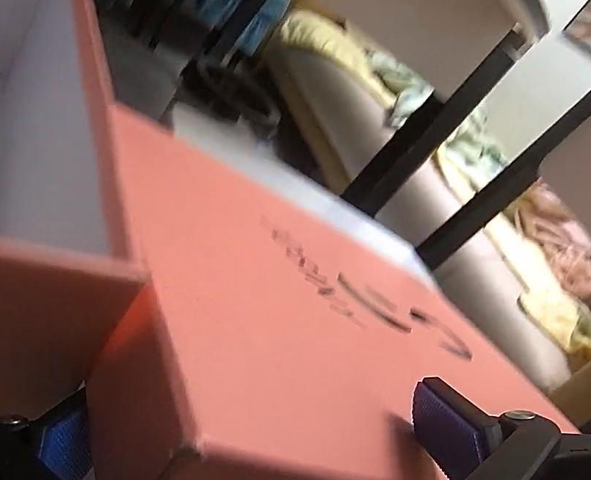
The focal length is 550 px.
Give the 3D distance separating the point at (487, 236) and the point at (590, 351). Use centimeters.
The distance is about 35.1 centimeters.

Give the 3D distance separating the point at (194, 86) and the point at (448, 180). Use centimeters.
The distance is about 61.1 centimeters.

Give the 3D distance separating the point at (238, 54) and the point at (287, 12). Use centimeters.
The distance is about 30.6 centimeters.

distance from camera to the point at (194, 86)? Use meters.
I'd estimate 1.046 meters.

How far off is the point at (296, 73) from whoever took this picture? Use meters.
About 1.883 meters from the camera.

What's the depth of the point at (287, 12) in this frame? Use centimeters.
Its depth is about 204.8 centimeters.

